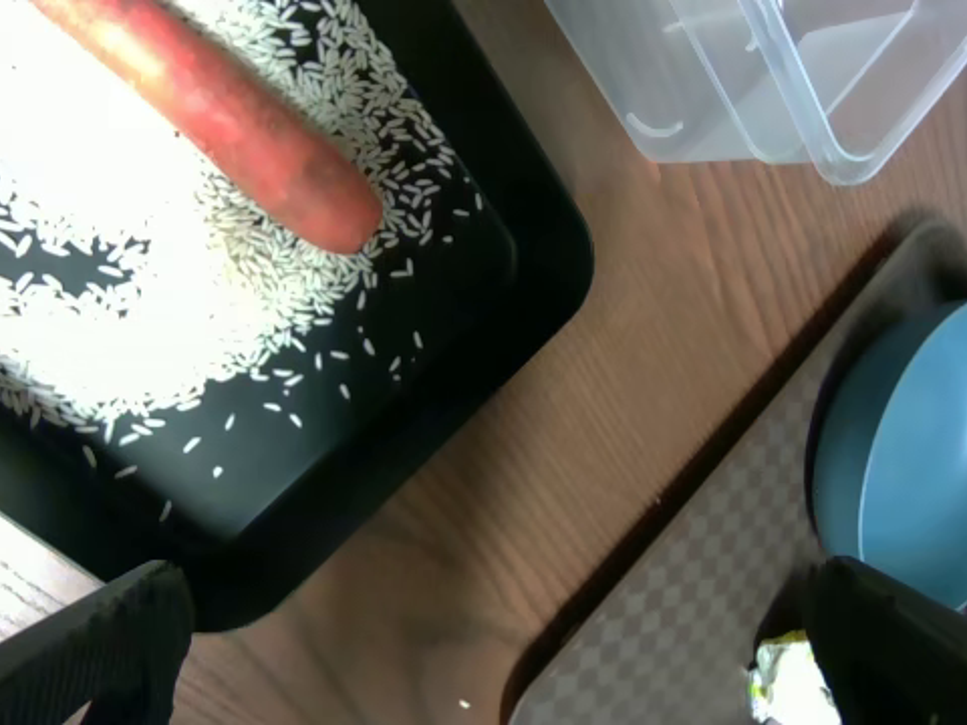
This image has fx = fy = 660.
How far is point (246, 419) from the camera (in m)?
0.23
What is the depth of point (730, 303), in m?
0.33
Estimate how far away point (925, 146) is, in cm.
38.6
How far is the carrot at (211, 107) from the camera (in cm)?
19.6
